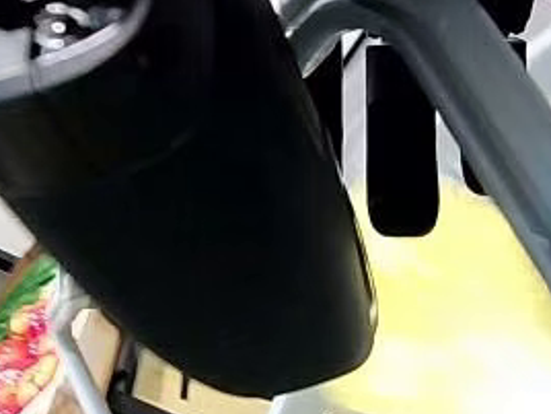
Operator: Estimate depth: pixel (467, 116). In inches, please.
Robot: That's 2.7 inches.
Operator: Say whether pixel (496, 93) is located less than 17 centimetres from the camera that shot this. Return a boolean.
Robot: true
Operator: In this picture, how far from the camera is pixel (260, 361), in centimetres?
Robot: Close to 8.5 centimetres.
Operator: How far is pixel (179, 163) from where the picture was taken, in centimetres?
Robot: Close to 5.9 centimetres.
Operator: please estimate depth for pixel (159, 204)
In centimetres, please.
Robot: Roughly 6.3 centimetres from the viewpoint.
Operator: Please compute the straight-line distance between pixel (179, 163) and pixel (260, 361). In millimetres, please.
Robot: About 36 millimetres, straight-line.
